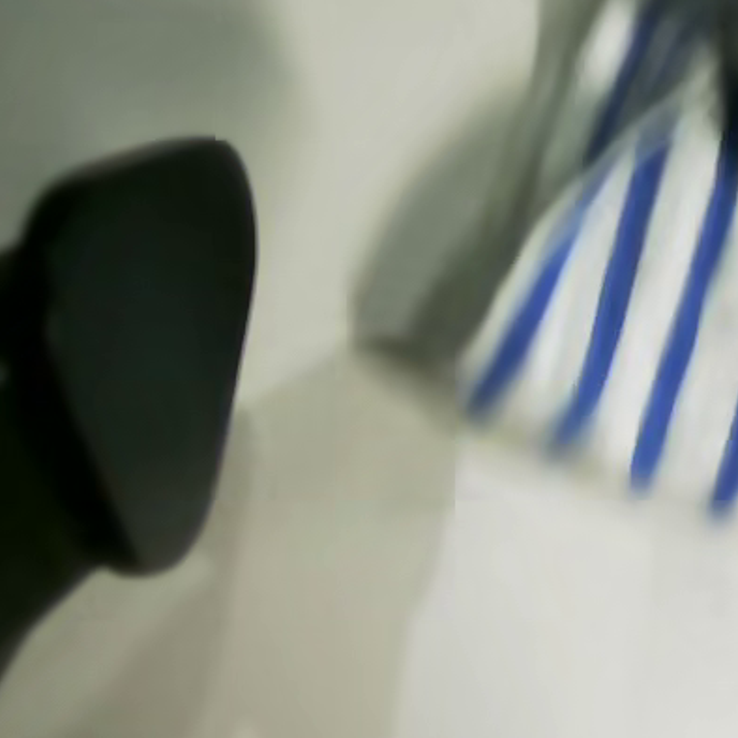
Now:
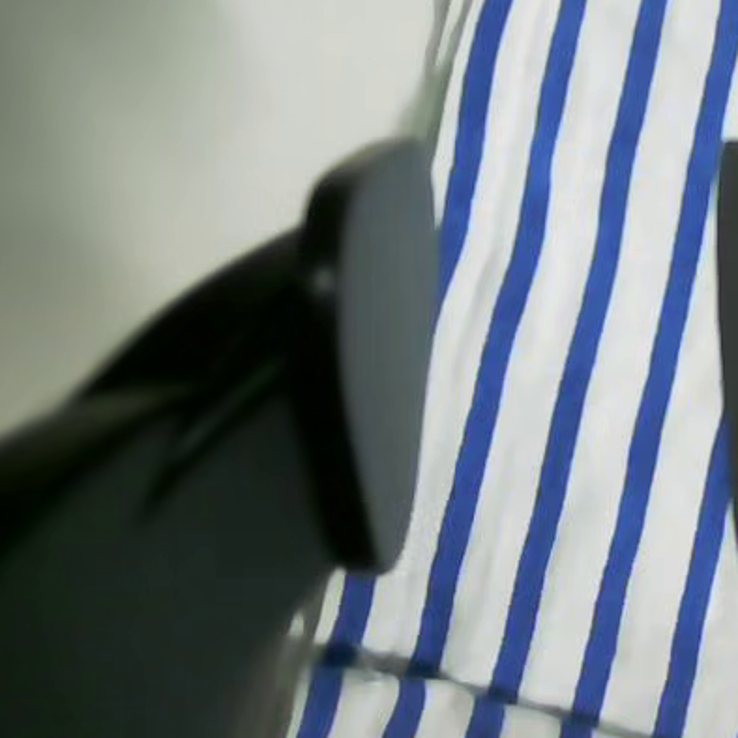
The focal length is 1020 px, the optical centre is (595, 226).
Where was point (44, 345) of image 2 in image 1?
[193, 94]
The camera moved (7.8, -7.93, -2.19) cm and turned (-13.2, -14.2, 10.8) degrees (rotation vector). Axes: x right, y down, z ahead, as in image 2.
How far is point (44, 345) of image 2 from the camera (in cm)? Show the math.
In image 1: (193, 94)
Lens distortion: small
Without the rotation = (193, 94) rotated by (13.2, 14.2, -10.8) degrees = (413, -84)
Shift in y = -84 − 345 = -429 px
Pixels from centre = -84 − 226 = -310 px
Depth = (focal length × move down − pixels from centre × move ahead) ÷ shift = (1020 × (-7.93) − (-310) × (-2.19)) ÷ (-429) = (-8088.6 − 678.9) ÷ (-429) = -8767.5 ÷ (-429) = 20.4 cm
